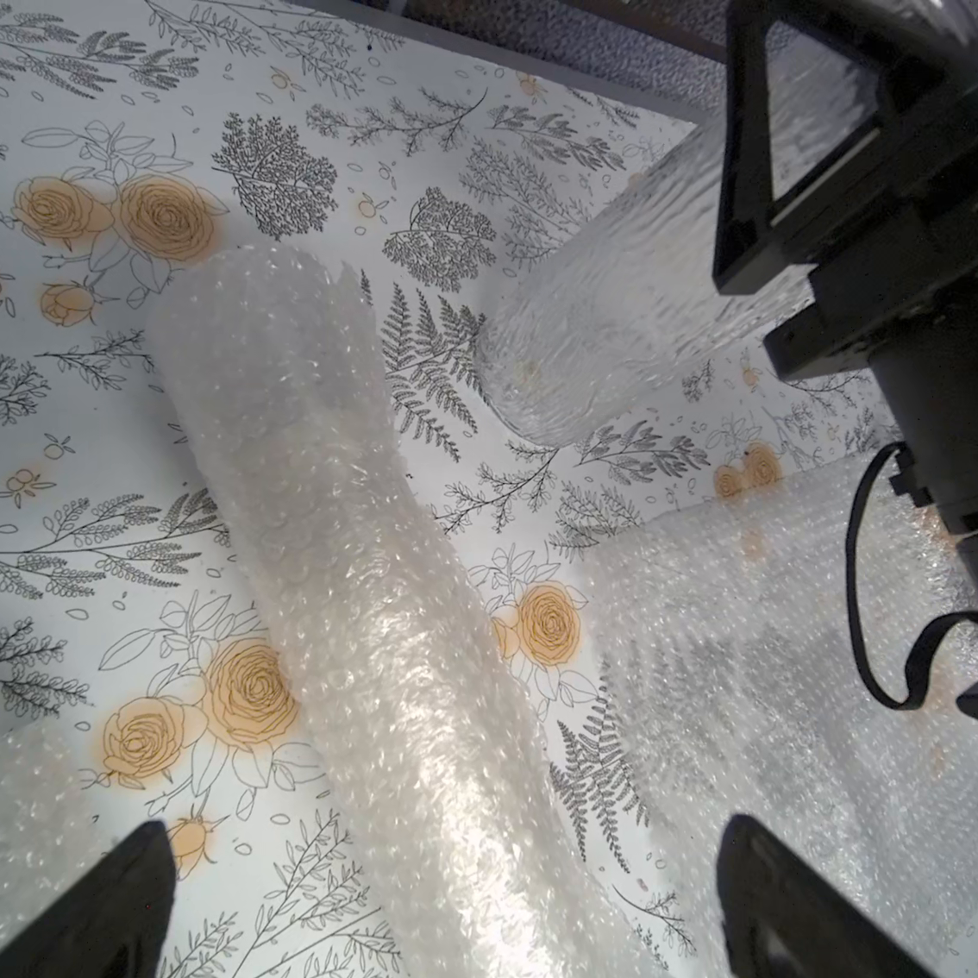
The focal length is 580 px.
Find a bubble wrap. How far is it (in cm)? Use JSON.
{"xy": [519, 946], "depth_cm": 19.1}
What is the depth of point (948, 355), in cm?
14.6
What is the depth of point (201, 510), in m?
0.237
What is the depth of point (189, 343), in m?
0.195
